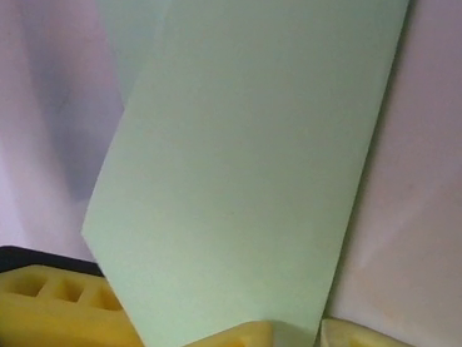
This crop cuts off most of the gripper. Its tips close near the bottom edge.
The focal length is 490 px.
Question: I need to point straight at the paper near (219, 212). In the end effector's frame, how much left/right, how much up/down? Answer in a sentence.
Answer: Move 0.015 m left and 0.023 m up.

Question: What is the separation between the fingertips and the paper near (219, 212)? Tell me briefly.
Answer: Around 0.029 m to the paper near (219, 212).

